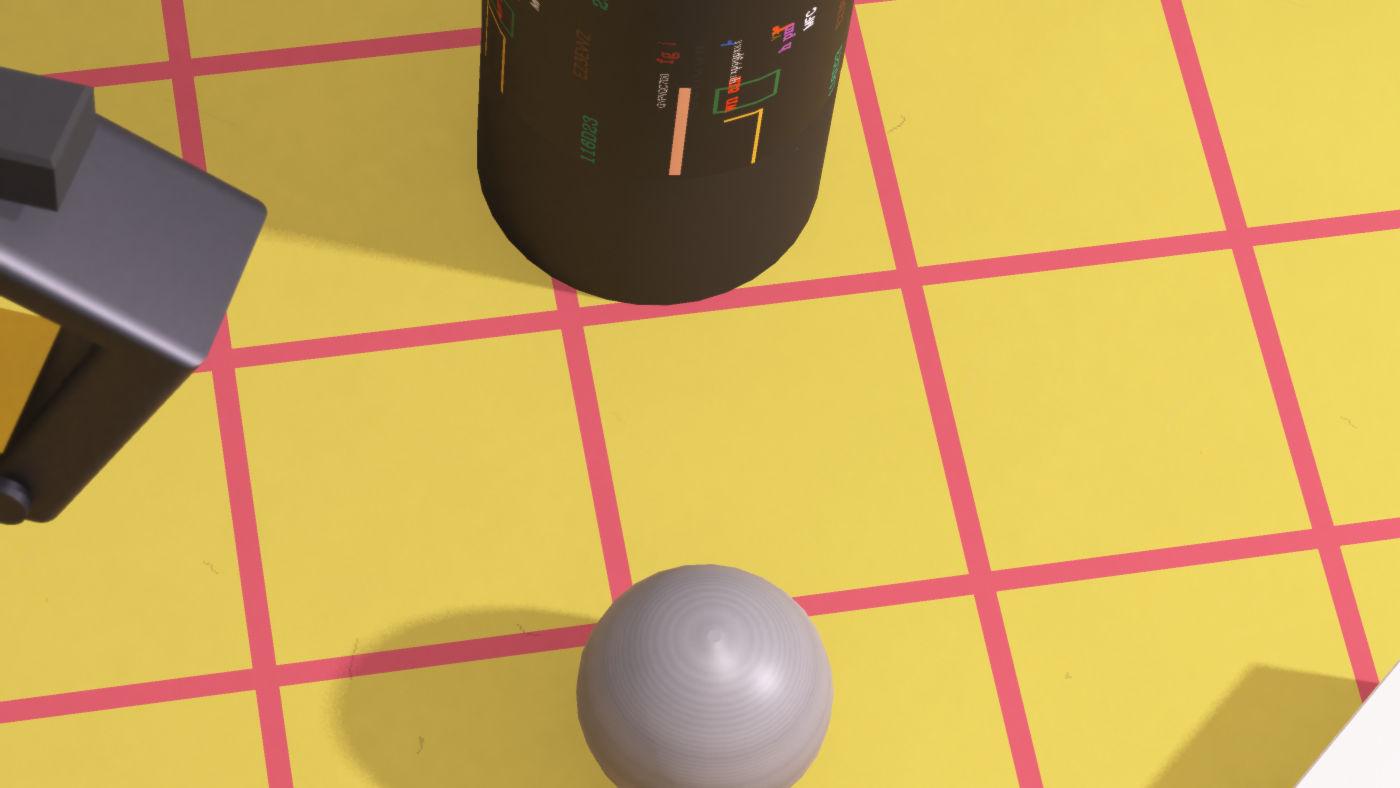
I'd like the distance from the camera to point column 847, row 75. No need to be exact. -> Approx. 27 inches
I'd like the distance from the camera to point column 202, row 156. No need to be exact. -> Approx. 26 inches
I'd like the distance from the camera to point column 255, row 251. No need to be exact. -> Approx. 26 inches
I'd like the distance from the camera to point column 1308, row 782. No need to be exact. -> Approx. 23 inches
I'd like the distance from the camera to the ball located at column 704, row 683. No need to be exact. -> Approx. 23 inches
